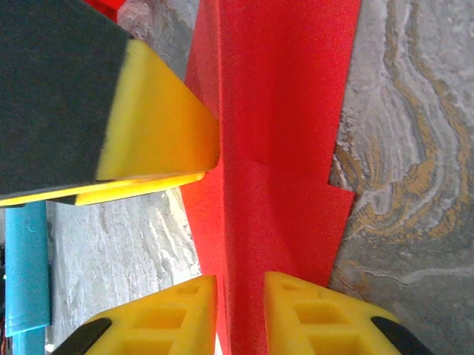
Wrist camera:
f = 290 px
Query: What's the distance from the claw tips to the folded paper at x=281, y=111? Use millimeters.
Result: 64
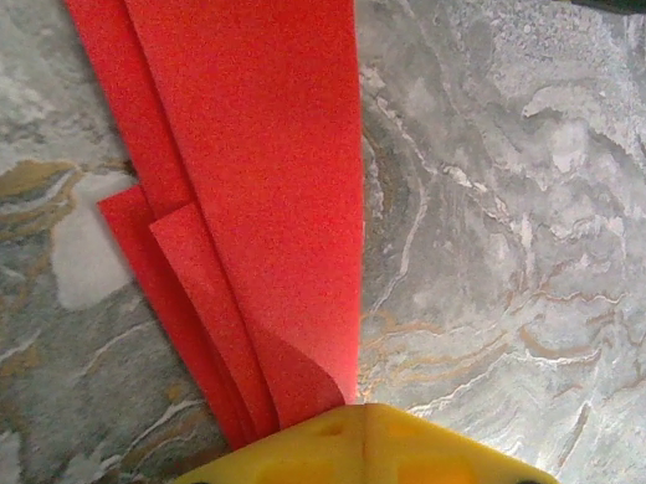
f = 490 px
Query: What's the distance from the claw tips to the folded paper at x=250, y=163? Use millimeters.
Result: 54
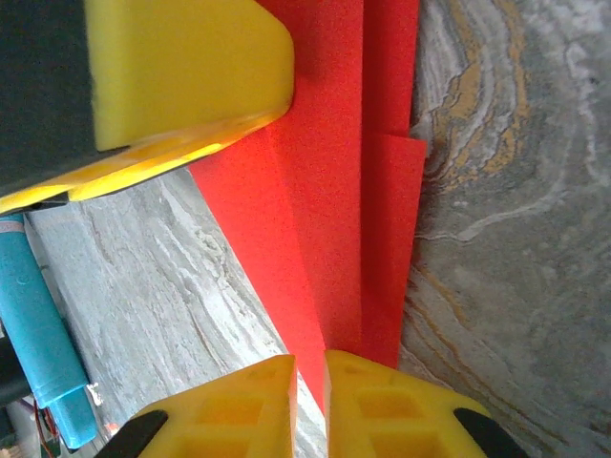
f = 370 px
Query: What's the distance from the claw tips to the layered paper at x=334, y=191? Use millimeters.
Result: 46
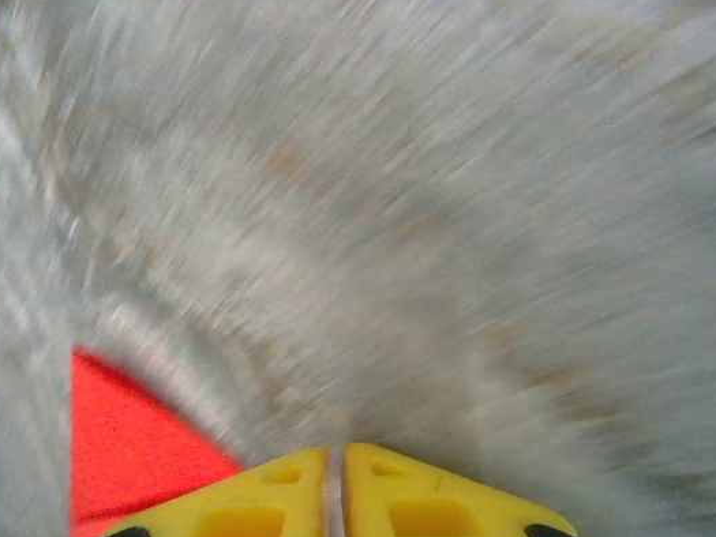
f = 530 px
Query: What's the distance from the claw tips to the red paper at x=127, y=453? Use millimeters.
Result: 69
